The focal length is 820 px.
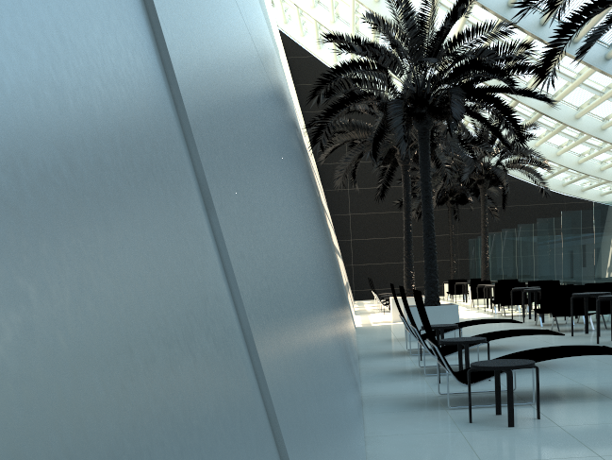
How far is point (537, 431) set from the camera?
21.0 ft

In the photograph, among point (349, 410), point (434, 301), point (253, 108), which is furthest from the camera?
point (434, 301)

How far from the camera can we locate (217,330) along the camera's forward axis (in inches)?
63.5

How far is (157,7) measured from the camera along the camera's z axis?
6.57 ft

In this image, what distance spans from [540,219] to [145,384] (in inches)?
945

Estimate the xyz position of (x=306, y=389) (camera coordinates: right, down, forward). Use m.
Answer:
(0.00, 0.55, 2.82)

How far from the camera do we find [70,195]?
971mm

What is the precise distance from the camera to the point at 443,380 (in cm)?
979

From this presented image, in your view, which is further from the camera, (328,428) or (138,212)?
(328,428)

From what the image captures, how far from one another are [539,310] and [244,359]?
17.0 m

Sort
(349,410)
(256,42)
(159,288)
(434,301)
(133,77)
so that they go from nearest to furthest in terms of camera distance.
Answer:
(159,288) < (133,77) < (349,410) < (256,42) < (434,301)

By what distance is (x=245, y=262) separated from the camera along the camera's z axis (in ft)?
7.26

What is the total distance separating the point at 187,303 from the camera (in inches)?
55.6

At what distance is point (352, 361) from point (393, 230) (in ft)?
105

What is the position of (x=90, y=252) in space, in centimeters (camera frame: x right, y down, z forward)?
(-25, 3, 97)

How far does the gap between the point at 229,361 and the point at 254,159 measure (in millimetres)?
1964

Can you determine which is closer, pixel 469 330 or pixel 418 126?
pixel 418 126

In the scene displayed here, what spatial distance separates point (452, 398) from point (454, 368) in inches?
100

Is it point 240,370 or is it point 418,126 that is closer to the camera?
point 240,370

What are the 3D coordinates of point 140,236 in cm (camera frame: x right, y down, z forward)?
(-24, 1, 123)

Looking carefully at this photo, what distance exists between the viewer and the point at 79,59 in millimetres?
1220

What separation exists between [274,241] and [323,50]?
3852cm

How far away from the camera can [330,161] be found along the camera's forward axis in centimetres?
4120
